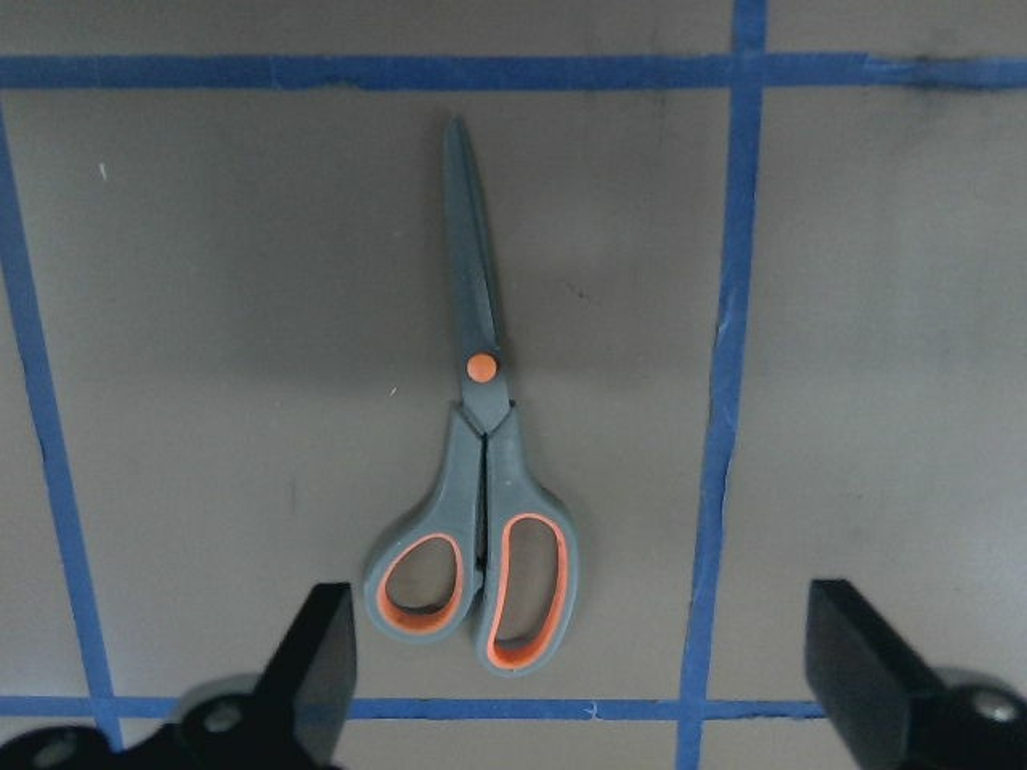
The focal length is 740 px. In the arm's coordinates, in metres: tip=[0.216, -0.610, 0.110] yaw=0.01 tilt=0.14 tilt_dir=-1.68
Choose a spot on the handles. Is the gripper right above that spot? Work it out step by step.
Handles: at (499, 546)
Where the gripper would land: (557, 473)
Gap right in the image: about -0.020 m
Gap up in the image: about -0.024 m
Image right, in the arm's axes = (cos(yaw), sin(yaw)) = (cos(0.01), sin(0.01)) = (1.000, 0.010)
Image up, in the arm's axes = (-sin(yaw), cos(yaw)) = (-0.010, 1.000)
Move = gap right * image right + gap up * image up = -0.020 * (1.000, 0.010) + (-0.024) * (-0.010, 1.000) = (-0.020, -0.024) m
New position = tip + move = (0.216, -0.610) + (-0.020, -0.024) = (0.196, -0.634) m
Distance to move = sqrt((-0.020)^2 + (-0.024)^2) = 0.031 m
Lined up (within 0.02 m)? 0.031 >= 0.02, so no
